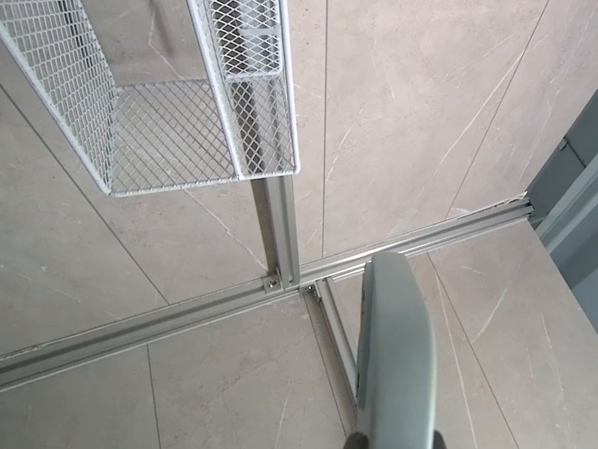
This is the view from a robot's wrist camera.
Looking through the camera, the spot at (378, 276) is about 8.7 centimeters away.
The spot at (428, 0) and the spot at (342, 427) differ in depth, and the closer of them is the spot at (428, 0).
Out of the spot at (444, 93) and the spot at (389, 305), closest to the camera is the spot at (389, 305).
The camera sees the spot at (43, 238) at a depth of 52.1 centimeters.
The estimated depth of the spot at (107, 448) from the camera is 66.3 centimeters.
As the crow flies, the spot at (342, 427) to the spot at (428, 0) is 56.5 centimeters.
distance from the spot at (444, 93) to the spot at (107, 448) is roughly 65.0 centimeters
